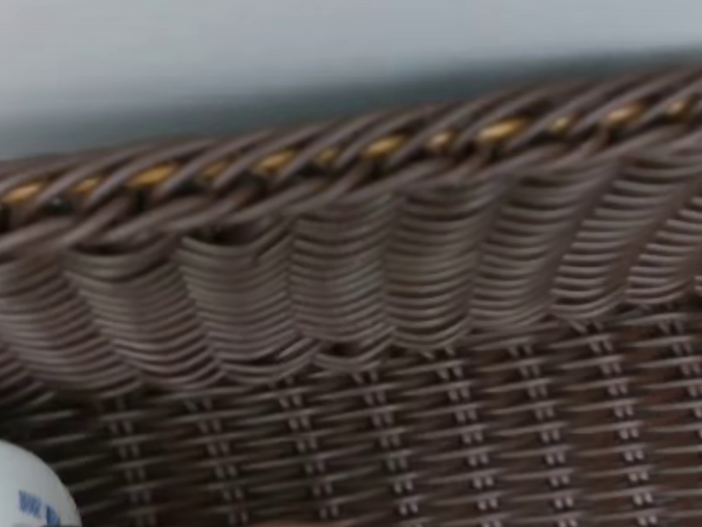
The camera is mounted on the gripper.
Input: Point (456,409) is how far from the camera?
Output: 26.5 centimetres
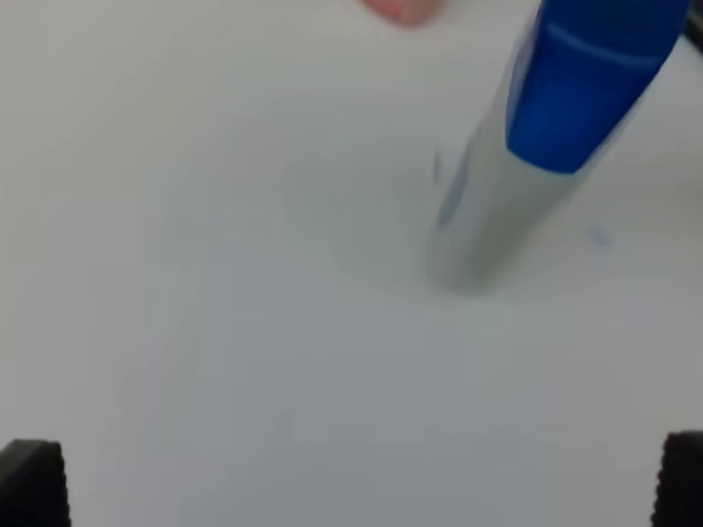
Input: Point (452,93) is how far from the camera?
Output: 36.8 centimetres
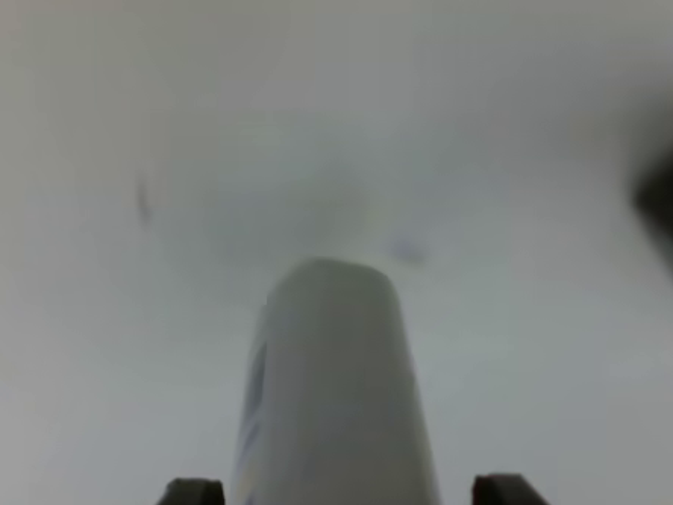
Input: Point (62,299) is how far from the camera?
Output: 26.9 centimetres
